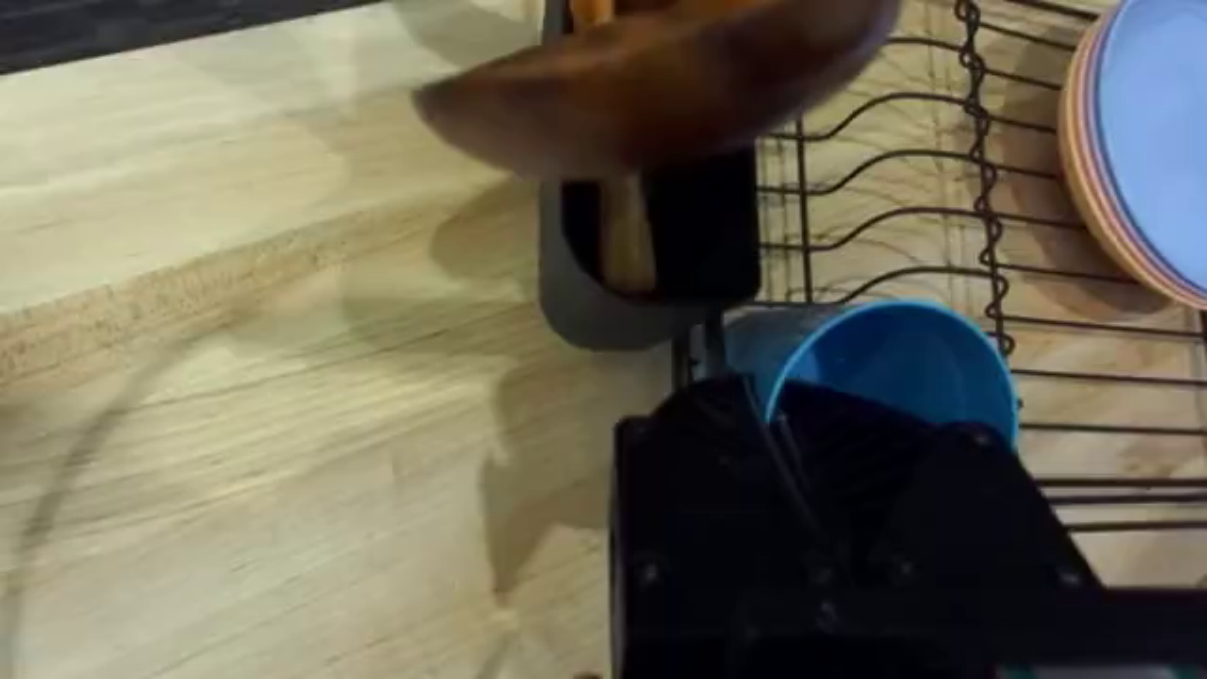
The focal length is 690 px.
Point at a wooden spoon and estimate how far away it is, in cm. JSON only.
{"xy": [661, 85], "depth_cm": 6.3}
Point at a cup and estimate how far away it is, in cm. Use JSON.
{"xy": [887, 368], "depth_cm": 22.9}
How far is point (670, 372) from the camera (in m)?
0.311
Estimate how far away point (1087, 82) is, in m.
0.340
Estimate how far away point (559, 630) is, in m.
0.278
